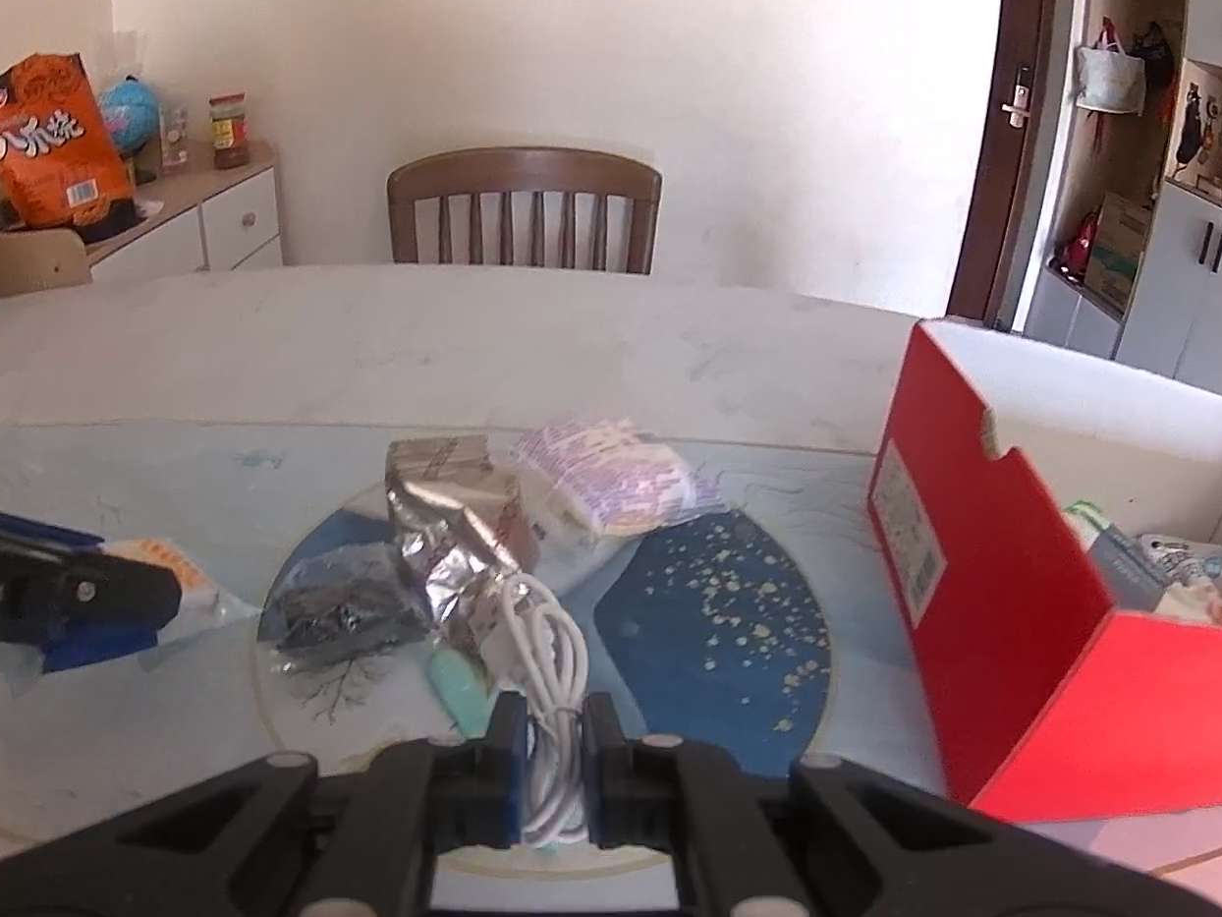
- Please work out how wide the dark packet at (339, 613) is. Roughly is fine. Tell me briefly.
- Somewhere near 0.04 meters.
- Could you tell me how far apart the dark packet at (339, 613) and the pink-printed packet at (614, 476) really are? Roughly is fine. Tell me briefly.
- About 0.13 meters apart.
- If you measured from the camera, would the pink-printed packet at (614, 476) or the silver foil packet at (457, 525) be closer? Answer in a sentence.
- It's the silver foil packet.
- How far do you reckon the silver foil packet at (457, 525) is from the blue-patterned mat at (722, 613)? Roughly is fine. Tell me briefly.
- About 0.12 meters, straight-line.
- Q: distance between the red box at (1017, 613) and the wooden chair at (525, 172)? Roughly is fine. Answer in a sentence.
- It's about 1.11 meters.
